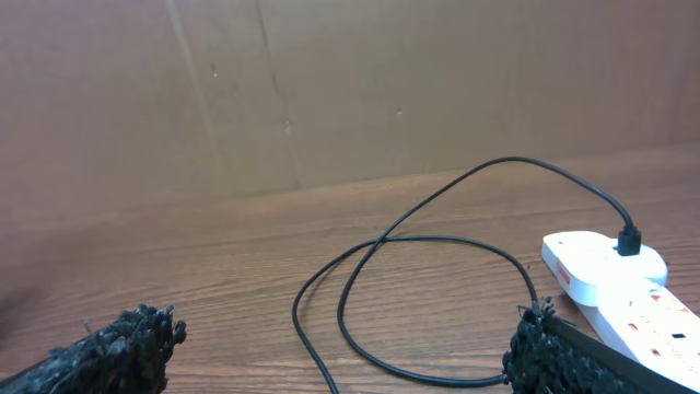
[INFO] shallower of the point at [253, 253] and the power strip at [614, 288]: the power strip at [614, 288]
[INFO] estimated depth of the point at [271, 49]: 56.3cm
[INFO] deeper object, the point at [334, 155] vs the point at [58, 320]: the point at [334, 155]
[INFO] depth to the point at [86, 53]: 58.9cm
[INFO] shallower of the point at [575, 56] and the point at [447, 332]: the point at [447, 332]
